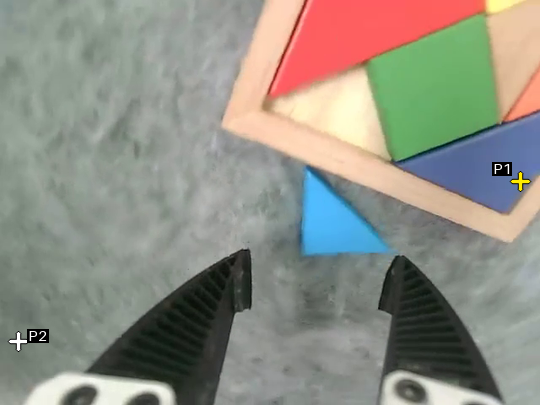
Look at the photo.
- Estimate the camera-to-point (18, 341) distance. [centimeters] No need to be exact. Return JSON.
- {"value_cm": 16}
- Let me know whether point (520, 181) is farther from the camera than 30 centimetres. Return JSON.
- {"value": false}
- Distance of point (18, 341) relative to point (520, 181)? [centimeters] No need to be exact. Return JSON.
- {"value_cm": 21}
